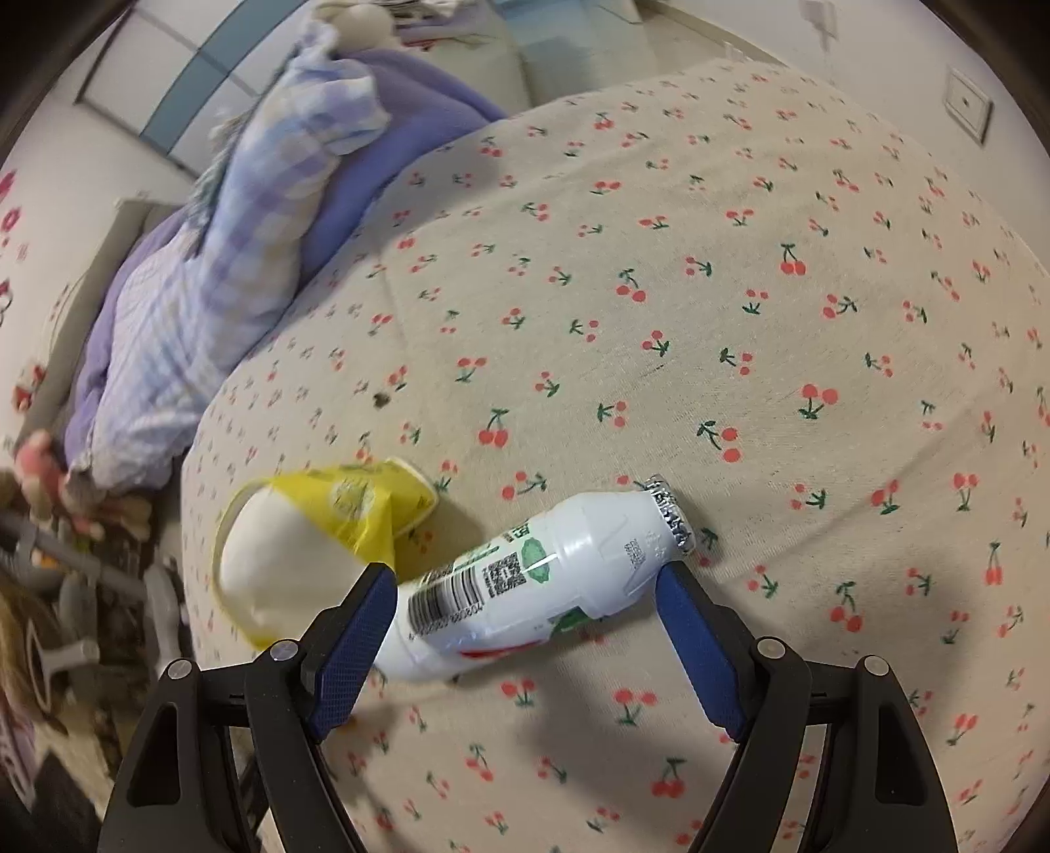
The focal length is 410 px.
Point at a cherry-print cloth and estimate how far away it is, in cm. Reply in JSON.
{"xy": [713, 279], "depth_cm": 14.8}
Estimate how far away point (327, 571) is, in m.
0.14
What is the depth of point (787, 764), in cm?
4.1
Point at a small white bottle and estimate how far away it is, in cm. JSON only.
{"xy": [581, 561], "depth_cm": 11.0}
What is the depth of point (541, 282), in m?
0.18
